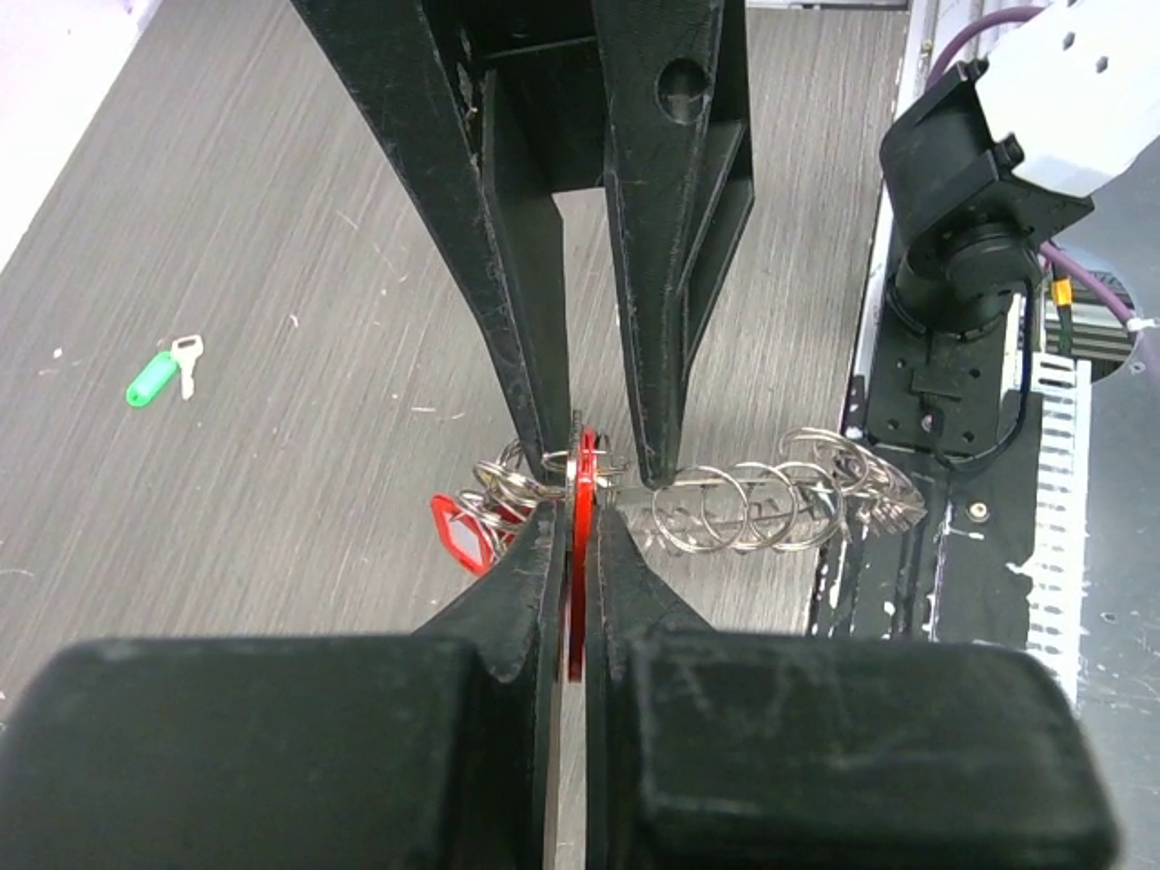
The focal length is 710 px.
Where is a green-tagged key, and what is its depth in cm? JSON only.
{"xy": [158, 372], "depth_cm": 53.6}
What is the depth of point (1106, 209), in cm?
43.9
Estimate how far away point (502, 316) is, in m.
0.140
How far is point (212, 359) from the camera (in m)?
0.534
